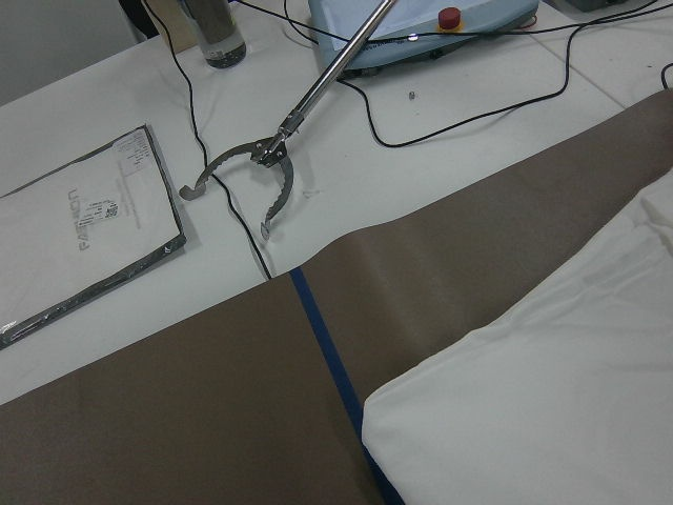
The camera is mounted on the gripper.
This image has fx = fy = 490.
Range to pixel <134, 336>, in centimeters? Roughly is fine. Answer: 53 centimeters.
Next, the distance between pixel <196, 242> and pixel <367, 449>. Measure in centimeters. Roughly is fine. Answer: 36 centimeters.
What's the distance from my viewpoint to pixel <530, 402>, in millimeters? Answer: 302 millimeters.
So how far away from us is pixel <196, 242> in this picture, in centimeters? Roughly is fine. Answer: 58 centimeters.
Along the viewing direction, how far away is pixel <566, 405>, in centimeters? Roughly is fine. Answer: 30 centimeters.
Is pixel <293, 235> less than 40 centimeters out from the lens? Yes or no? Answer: No.
